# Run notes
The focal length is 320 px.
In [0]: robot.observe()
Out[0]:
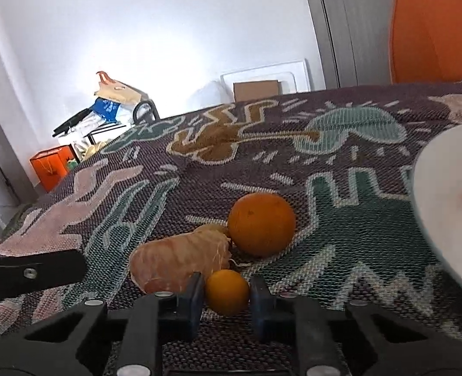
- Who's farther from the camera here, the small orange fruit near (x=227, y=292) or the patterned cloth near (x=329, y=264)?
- The patterned cloth
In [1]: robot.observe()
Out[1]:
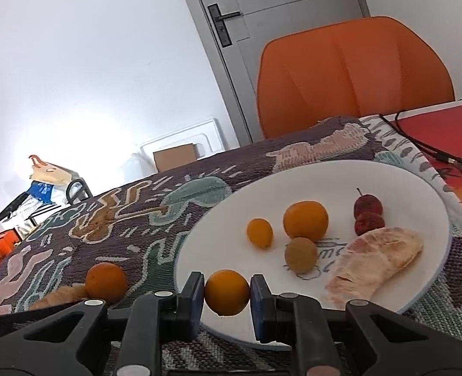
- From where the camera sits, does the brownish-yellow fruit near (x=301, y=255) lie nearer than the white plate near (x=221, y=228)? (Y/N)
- Y
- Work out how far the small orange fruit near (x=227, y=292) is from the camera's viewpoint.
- About 12.0 centimetres
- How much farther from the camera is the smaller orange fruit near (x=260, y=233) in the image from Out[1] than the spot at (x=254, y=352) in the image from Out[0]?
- 12.6 centimetres
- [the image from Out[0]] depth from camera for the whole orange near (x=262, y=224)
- About 19.1 centimetres
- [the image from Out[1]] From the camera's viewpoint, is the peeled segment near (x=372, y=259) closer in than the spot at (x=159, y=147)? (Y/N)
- Y
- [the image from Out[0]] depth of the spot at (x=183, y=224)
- About 25.7 centimetres
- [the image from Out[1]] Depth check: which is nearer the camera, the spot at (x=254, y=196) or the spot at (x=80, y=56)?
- The spot at (x=254, y=196)
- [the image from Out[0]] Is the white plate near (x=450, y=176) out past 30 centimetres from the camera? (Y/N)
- N
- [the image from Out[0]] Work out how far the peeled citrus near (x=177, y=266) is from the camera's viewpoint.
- About 18.9 centimetres
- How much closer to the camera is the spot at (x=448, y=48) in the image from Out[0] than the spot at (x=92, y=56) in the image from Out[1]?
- 107.9 centimetres
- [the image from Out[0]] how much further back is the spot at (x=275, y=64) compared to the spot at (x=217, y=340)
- About 141.9 centimetres
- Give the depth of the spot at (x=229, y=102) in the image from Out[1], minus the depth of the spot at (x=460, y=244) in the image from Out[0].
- 153.9 centimetres
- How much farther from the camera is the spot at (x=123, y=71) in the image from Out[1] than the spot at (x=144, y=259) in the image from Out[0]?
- 143.7 centimetres
